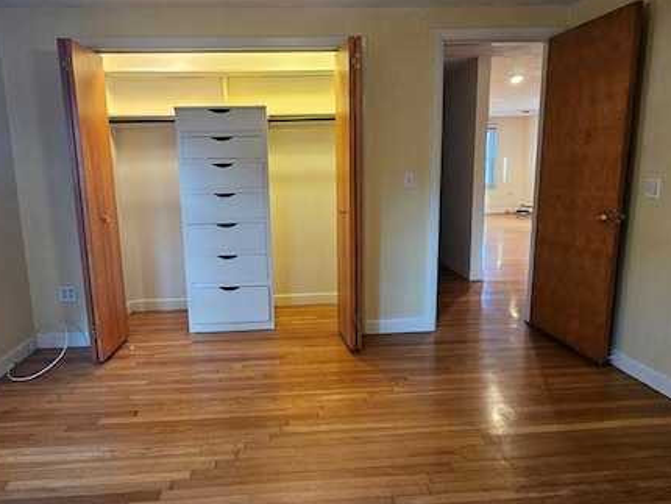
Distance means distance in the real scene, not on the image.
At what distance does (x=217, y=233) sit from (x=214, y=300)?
51 cm

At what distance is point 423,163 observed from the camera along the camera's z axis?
2909 millimetres

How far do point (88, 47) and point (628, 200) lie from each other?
3.34m

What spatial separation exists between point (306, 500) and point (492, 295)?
2.94 meters

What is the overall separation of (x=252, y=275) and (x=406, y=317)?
3.88 feet

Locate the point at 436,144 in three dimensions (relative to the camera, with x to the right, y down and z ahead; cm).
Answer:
(68, -75, 289)

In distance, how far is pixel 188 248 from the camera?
296 cm

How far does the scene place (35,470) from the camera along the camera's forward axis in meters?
1.66

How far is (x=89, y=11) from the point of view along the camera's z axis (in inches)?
95.4

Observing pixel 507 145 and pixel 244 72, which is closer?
pixel 244 72

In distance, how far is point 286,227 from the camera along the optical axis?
3.55 meters

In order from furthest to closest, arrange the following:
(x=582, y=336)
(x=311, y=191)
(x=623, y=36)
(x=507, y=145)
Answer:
(x=507, y=145), (x=311, y=191), (x=582, y=336), (x=623, y=36)

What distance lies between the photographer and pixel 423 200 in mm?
2964

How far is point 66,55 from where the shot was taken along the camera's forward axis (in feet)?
7.11

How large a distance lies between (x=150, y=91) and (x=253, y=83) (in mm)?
843

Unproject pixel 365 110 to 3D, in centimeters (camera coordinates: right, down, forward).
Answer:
(19, -96, 277)

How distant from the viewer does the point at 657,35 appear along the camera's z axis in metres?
2.20

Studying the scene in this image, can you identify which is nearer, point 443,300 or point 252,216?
point 252,216

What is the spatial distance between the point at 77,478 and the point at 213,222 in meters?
1.73

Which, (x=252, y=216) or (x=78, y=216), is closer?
(x=78, y=216)

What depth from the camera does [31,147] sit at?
8.26 ft

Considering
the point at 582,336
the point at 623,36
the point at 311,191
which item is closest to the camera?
the point at 623,36

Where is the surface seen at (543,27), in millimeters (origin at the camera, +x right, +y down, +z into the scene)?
(1369, -1503, 2806)
